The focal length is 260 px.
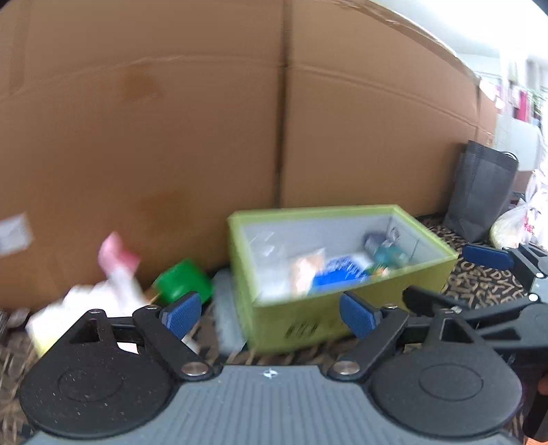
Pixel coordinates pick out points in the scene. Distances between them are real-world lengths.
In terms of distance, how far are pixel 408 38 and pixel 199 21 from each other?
1.216ft

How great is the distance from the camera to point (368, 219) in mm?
393

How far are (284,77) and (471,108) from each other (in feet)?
1.95

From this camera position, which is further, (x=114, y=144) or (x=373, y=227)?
(x=373, y=227)

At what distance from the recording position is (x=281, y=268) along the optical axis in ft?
1.21

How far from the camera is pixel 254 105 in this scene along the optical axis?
0.28m

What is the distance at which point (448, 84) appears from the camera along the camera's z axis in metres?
0.42

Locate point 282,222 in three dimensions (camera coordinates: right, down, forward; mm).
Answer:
(11, 0, 341)

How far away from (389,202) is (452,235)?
22.6 centimetres

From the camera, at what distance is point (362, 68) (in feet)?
1.05

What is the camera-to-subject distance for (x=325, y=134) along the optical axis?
341 mm

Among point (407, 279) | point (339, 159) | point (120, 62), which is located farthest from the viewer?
point (339, 159)

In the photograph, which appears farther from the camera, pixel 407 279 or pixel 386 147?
pixel 386 147

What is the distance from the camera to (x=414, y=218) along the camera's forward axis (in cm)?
54.7

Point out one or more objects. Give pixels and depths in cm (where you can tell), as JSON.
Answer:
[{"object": "lime-green box", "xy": [308, 319], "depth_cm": 23.5}, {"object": "dark slim box", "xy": [374, 239], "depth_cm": 40.9}, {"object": "white plastic bag", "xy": [515, 222]}, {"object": "white pack", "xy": [77, 305], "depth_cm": 24.9}, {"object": "dark bag", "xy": [480, 191], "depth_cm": 45.8}, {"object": "blue pack", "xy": [339, 274]}]

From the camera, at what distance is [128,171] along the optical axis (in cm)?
24.2

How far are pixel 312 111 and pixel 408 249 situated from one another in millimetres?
250

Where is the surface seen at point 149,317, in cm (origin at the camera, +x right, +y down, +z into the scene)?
(-4.7, 3.6, 8.5)
